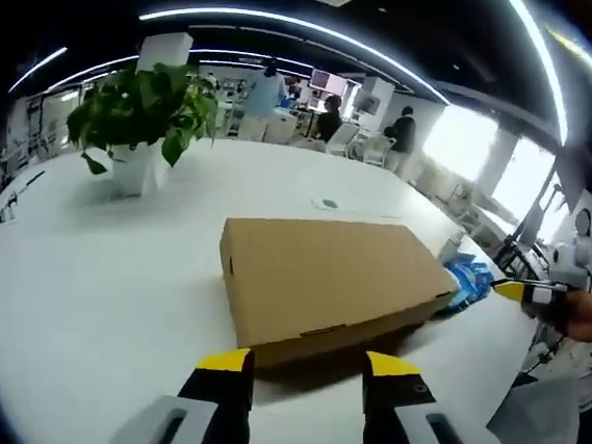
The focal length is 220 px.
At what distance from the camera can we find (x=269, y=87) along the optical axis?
6.945ft

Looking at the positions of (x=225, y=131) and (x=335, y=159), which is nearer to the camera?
(x=335, y=159)

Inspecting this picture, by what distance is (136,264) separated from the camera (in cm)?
25.5

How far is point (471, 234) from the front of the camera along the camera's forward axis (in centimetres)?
180.6

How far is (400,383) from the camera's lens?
0.064 m

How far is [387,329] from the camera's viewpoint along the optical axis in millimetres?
204

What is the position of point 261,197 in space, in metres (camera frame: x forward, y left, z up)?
(0.502, 0.079, 0.058)

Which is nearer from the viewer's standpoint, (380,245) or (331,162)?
(380,245)

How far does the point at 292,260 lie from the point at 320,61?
6074 millimetres

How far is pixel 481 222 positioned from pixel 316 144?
6.637 feet

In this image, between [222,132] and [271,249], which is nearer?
[271,249]

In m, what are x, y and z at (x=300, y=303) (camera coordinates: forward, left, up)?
(0.178, -0.003, -0.069)

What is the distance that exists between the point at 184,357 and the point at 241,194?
1.214 ft

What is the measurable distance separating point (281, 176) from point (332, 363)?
0.532 meters

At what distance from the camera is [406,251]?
0.281m

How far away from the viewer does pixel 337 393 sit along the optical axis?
179 mm

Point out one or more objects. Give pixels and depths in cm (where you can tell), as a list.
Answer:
- closed brown cardboard shoe box (330, 278): 20.9 cm
- white table (91, 293)
- potted plant (143, 106)

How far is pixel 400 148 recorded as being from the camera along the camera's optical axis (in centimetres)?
272.0
